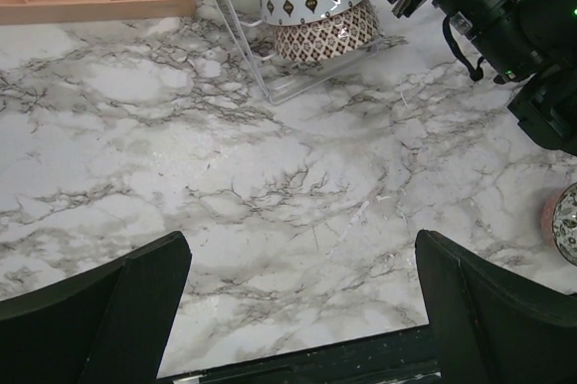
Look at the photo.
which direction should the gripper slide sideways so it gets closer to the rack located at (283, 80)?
Left.

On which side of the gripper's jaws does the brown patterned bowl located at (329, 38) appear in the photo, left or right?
Right.

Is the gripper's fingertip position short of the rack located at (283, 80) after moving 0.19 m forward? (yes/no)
Yes.

